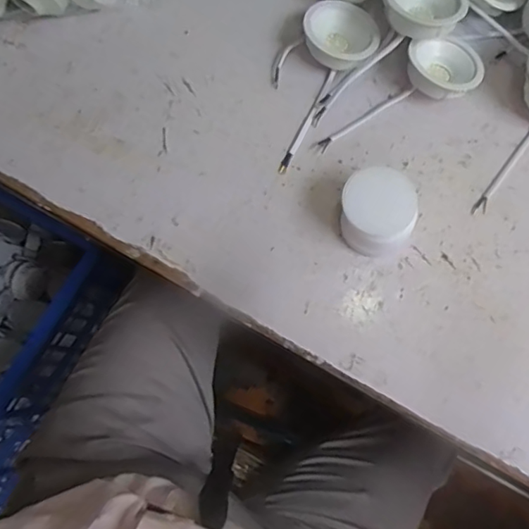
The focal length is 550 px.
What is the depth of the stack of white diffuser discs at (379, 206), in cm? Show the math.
Opposite edges: (379, 166), (379, 257)
Actual size: about 7.8 cm
Size in pixels = 257 - 166 = 91 px
Distance = focal length * actual size / size in pixels = 550 * 7.8 / 91 = 47.1 cm
